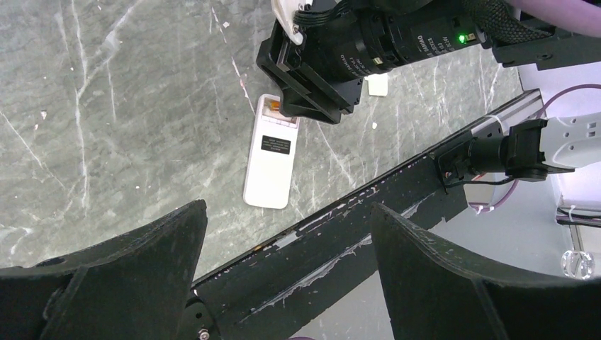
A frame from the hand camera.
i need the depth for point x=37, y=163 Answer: 27.3 cm.
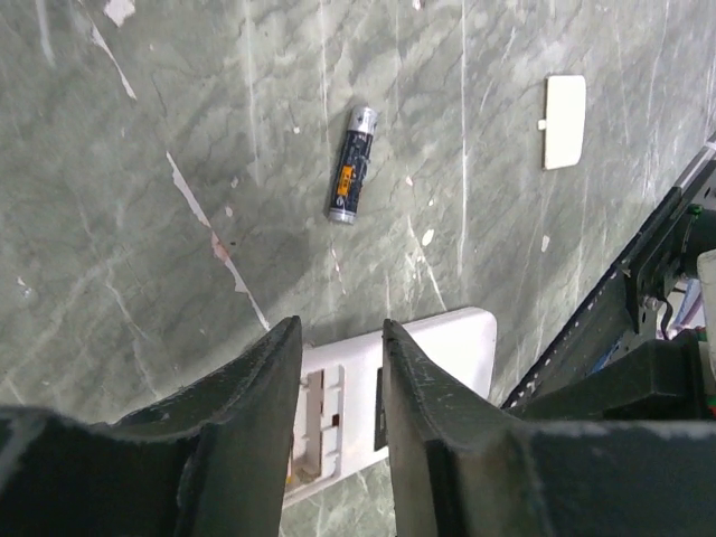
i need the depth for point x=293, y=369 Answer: 12.9 cm.
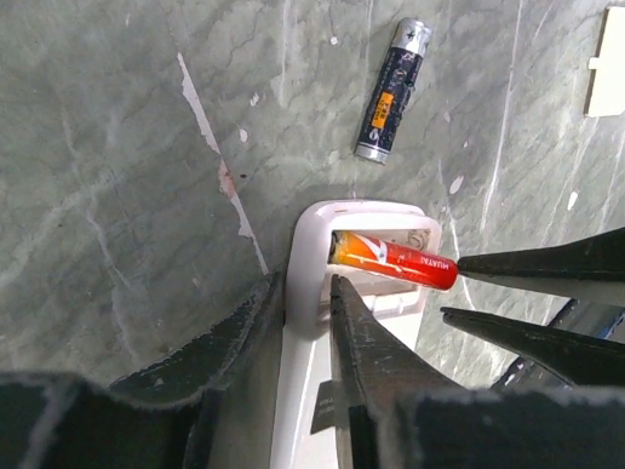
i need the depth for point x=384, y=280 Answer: 16.5 cm.
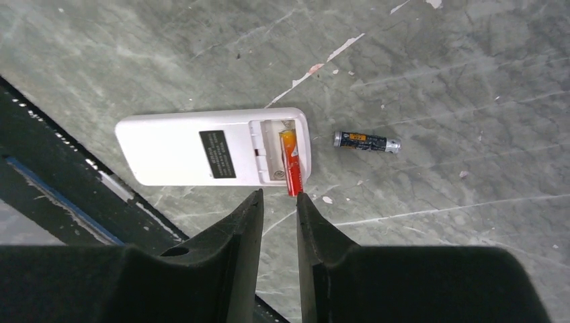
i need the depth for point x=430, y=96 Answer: 17.2 cm.
